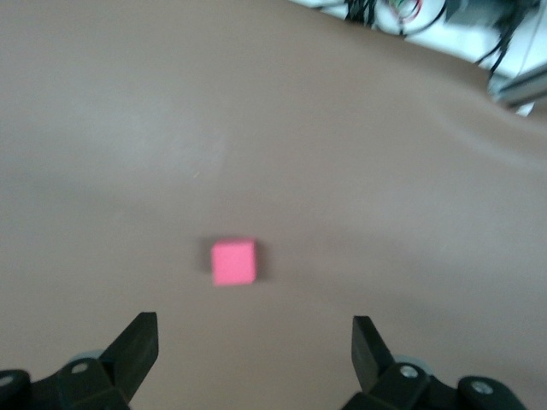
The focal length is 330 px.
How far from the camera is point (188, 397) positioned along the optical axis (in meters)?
0.57

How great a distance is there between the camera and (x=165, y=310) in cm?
56.3

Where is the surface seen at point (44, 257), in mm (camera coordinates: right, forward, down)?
(-391, 555, 83)

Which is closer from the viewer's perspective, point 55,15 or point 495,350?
point 55,15

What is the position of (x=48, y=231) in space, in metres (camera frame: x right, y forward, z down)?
(-0.383, 0.552, 0.038)

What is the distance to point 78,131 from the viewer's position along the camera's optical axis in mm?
542

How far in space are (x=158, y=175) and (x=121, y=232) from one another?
115mm

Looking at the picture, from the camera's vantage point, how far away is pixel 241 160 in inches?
21.62

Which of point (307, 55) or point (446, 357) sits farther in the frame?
point (446, 357)

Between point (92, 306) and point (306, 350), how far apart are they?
0.37 m

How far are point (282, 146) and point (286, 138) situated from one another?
0.047ft

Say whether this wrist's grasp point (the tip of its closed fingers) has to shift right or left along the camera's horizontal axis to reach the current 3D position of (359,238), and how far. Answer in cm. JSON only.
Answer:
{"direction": "right", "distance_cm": 15.1}

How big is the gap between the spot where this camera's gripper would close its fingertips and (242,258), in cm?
33.7

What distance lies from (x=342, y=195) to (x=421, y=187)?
0.14 meters

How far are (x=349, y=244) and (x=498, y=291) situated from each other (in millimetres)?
274

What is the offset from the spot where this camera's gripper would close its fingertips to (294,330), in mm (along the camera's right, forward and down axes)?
(42, 404, 148)

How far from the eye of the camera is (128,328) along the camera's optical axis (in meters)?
0.13

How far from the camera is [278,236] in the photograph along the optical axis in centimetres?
55.8

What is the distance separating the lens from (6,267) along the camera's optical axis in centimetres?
55.5

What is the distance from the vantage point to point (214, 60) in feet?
1.77

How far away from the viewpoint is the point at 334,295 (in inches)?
22.27

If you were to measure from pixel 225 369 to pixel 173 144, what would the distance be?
393 mm

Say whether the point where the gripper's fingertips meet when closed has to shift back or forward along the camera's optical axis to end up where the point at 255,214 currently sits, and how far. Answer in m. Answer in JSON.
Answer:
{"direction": "forward", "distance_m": 0.391}

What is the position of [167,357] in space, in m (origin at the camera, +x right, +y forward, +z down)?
(-0.187, 0.568, 0.257)
